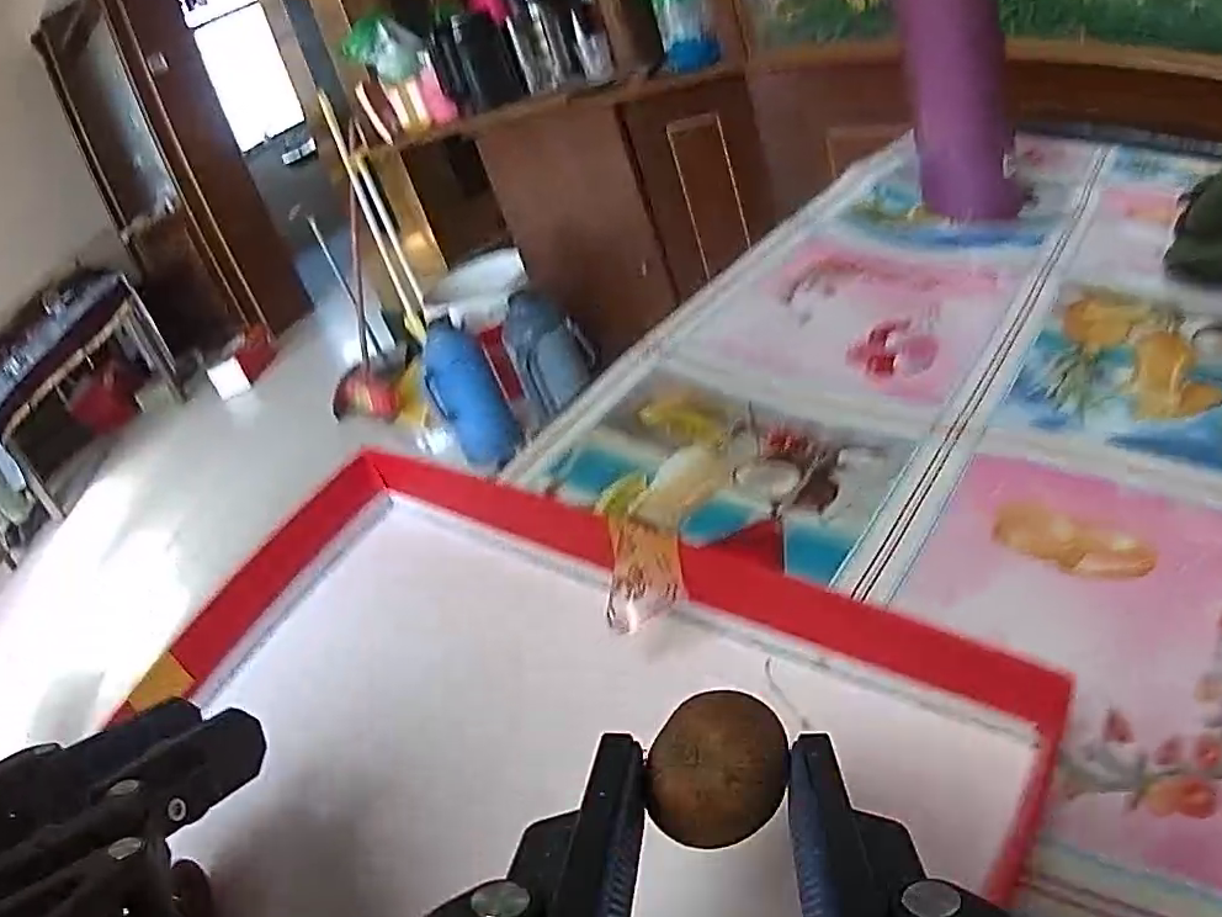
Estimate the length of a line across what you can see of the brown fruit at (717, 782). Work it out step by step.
Actual span ≈ 2.5 cm
Endpoints: (717, 690), (717, 847)
Span in the image = 847 - 690 = 157 px
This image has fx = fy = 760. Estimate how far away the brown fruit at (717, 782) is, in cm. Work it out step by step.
Distance from the camera = focal length * actual span / span in the image = 760 * 2.5 / 157 = 12.1 cm
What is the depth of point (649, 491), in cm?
27.8
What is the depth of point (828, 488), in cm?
26.5
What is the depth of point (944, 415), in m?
0.28
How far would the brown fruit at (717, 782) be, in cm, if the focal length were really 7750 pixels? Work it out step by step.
Distance from the camera = focal length * actual span / span in the image = 7750 * 2.5 / 157 = 123.4 cm
